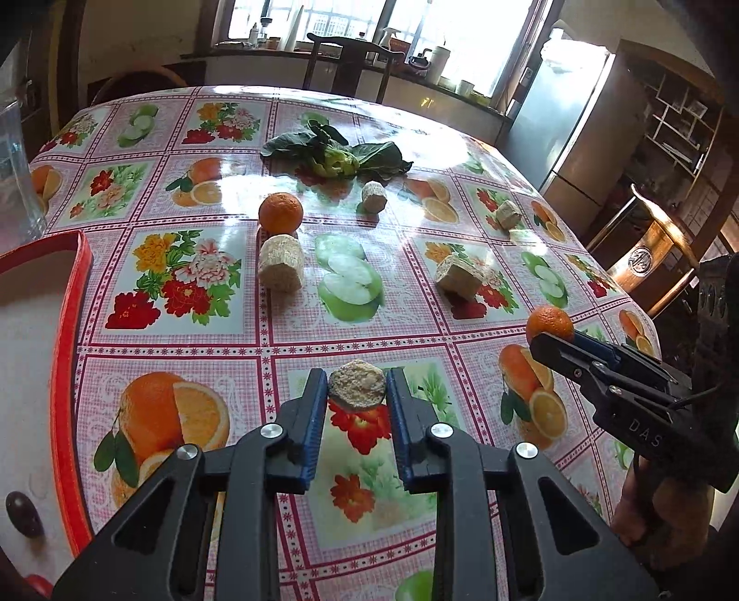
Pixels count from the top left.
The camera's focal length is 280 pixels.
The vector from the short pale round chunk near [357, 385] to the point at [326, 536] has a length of 0.08 metres.
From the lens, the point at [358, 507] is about 0.11 metres away.
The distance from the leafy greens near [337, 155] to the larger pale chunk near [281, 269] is 0.16 metres.
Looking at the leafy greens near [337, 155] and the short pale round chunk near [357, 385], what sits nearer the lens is the short pale round chunk.
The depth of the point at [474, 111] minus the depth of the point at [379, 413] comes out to 1.15 metres.
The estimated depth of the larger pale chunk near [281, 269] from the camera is 0.17 metres.
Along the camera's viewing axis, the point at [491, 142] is 1.45 metres out.
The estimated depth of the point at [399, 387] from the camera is 0.10 metres.
